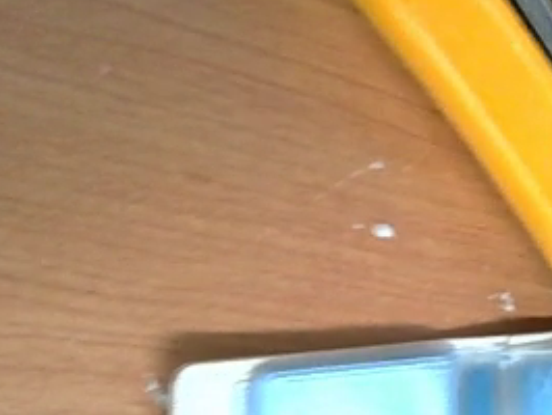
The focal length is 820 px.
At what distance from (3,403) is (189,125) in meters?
0.08

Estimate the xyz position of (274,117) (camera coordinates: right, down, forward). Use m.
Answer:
(0.000, -0.024, 0.215)

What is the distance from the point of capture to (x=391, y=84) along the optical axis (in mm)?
229

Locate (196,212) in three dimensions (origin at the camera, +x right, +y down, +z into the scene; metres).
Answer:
(-0.019, 0.001, 0.206)

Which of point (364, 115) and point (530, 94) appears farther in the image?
point (364, 115)

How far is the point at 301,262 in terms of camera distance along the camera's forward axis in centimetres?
21.6

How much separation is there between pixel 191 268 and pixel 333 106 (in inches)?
2.28

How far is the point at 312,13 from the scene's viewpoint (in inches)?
8.69

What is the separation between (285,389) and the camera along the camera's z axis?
0.20 metres

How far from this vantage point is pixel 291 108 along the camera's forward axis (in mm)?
217

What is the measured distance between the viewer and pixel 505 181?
0.688ft

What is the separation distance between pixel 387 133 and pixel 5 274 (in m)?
0.10

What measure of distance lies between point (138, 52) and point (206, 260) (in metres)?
0.05

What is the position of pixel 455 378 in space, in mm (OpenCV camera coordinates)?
(50, 48, 221)

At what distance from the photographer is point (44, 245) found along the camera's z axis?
192 mm

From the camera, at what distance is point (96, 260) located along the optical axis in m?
0.20

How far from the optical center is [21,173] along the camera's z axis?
0.19 meters

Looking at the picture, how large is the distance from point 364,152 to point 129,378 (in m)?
0.09

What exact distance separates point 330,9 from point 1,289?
0.358 ft

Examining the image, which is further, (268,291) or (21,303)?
(268,291)
